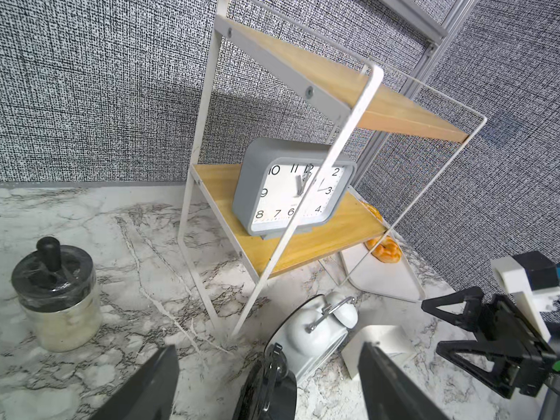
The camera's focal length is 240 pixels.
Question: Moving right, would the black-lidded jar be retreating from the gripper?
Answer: no

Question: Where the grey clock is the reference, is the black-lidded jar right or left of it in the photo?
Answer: left

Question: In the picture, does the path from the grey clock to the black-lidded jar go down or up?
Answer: down

